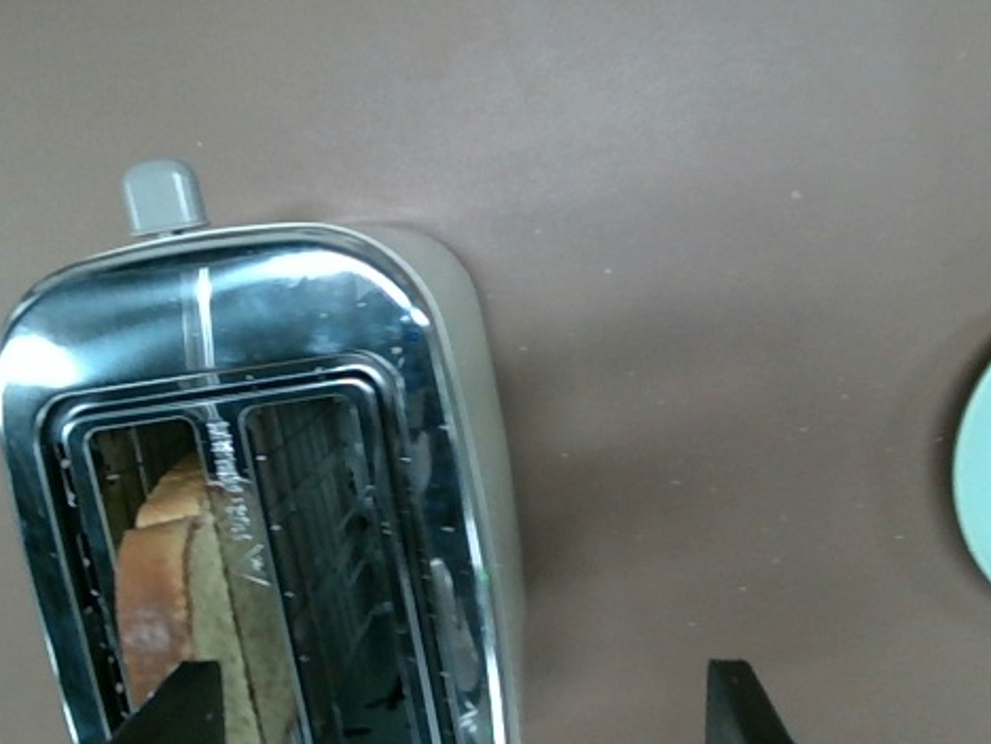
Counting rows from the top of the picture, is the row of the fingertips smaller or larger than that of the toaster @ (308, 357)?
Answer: Larger
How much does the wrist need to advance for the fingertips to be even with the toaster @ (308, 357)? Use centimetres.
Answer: 9.9 centimeters
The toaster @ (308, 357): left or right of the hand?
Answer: Left
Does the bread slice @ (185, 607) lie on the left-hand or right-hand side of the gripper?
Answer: Left
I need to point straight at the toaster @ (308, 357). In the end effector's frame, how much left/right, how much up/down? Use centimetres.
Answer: Left: 5.6 centimeters, up: 5.7 centimeters
